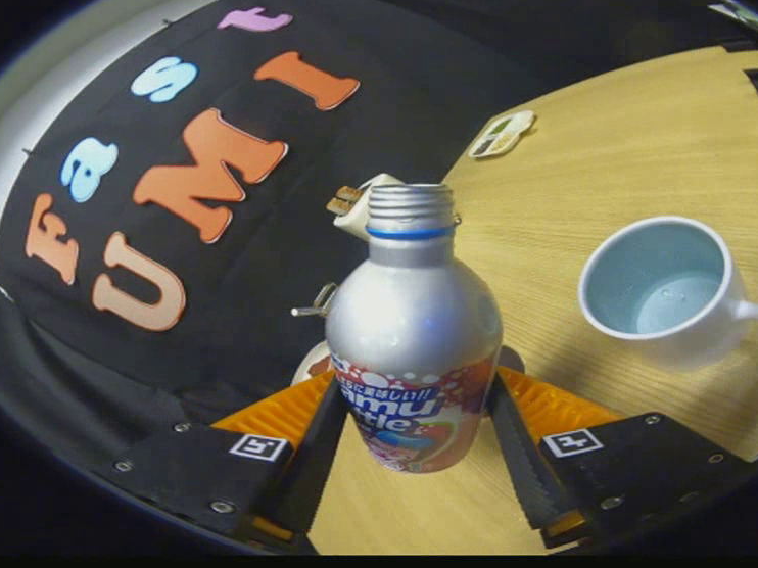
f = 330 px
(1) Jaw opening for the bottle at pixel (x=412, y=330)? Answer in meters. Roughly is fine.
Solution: 0.06 m
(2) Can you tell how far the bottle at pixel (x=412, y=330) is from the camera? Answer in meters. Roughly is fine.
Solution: 0.09 m
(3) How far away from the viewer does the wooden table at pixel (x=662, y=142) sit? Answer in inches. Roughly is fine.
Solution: 8 in
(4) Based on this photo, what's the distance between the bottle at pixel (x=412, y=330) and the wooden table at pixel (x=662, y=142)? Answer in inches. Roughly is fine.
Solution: 11 in
